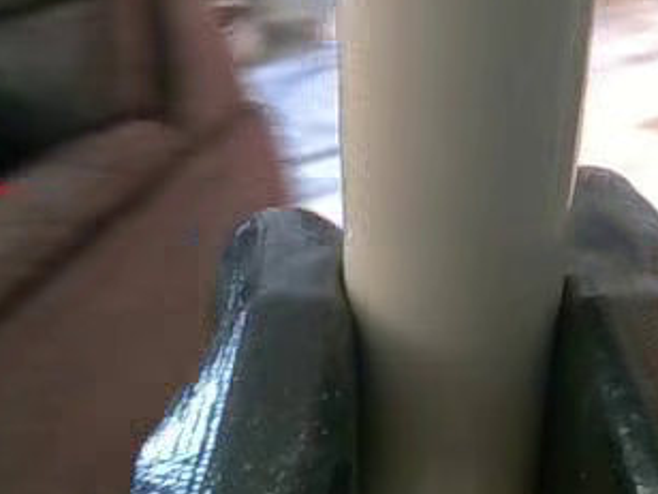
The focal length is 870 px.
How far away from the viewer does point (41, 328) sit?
1015mm

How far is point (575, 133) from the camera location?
71mm

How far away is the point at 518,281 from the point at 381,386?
1.6 centimetres

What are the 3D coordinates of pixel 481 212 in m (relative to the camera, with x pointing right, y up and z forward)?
(0.012, 0.003, 0.068)

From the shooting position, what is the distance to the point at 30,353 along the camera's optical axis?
1008 millimetres

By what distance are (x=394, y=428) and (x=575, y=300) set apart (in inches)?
0.80

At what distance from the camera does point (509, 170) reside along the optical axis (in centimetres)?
6.7

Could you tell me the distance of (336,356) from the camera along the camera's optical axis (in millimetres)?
71

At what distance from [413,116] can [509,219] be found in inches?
0.45

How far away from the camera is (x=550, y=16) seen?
6.3cm

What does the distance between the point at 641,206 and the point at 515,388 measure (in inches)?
1.72

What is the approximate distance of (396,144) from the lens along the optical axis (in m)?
0.068

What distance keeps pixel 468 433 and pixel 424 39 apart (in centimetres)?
3.6

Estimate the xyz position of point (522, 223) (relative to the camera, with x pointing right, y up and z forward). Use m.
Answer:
(0.016, 0.002, 0.070)

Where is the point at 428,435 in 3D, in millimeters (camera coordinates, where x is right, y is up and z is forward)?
(9, -17, 79)

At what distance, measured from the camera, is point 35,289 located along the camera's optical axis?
100.2cm

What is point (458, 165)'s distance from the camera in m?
0.067
